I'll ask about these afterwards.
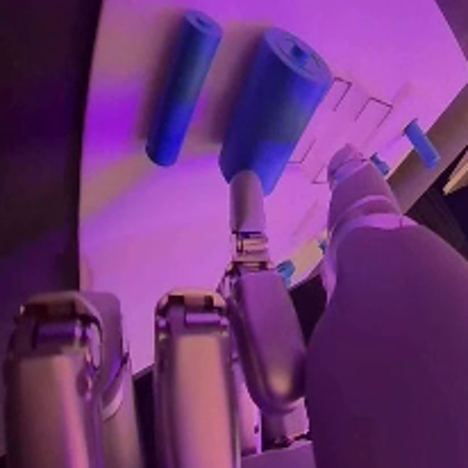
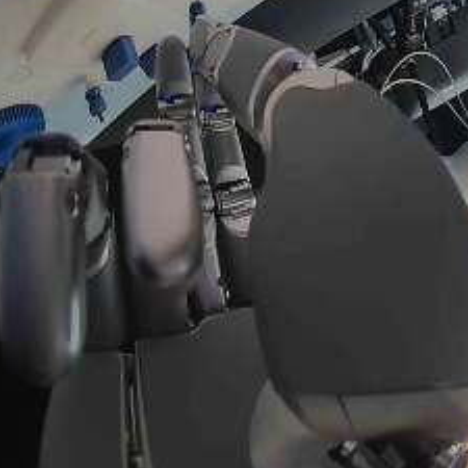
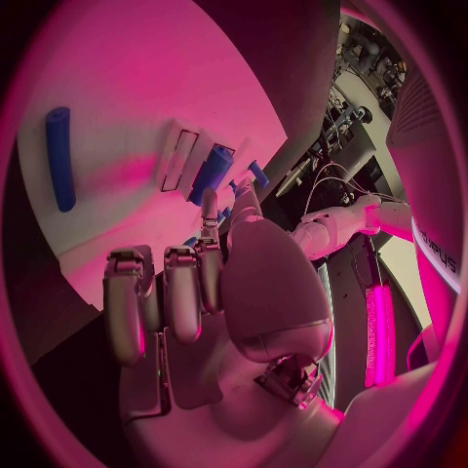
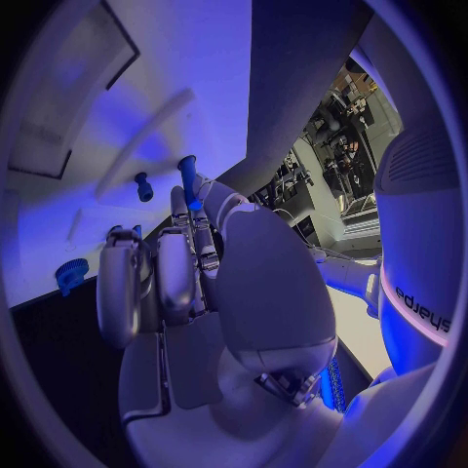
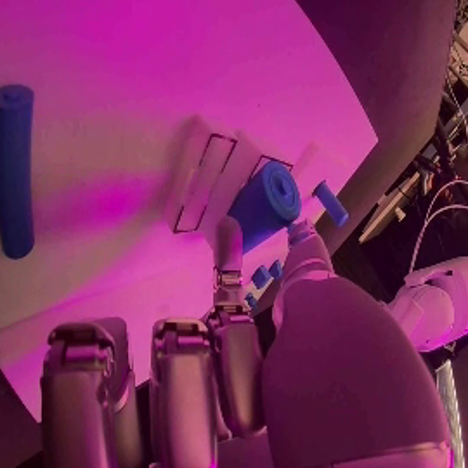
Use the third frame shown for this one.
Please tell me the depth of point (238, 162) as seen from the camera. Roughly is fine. 190 mm.
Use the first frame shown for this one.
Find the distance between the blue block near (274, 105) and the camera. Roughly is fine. 115 mm.
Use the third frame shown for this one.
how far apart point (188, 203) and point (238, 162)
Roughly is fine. 90 mm.
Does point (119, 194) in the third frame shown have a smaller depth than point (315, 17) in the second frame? Yes.
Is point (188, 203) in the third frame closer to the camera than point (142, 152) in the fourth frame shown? No.
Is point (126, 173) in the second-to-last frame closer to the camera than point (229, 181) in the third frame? Yes.
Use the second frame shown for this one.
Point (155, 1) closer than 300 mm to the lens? Yes.
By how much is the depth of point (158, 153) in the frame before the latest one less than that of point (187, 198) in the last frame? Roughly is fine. 34 mm.
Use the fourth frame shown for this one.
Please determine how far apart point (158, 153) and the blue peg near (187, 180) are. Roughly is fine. 36 mm.
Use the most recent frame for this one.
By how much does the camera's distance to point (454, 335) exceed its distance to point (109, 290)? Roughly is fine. 102 mm.
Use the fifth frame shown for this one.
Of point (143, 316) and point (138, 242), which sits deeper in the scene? Point (143, 316).
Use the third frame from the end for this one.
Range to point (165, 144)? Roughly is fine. 91 mm.
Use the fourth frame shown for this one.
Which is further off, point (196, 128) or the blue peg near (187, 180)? The blue peg near (187, 180).
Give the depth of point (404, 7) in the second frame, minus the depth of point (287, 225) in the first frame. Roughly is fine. 249 mm.
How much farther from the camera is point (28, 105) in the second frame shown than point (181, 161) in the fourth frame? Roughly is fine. 50 mm.
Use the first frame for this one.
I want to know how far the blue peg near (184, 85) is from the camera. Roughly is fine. 103 mm.
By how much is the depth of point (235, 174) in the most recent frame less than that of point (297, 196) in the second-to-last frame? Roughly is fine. 1269 mm.
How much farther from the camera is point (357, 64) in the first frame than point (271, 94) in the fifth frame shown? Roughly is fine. 36 mm.
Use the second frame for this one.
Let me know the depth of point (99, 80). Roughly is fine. 198 mm.
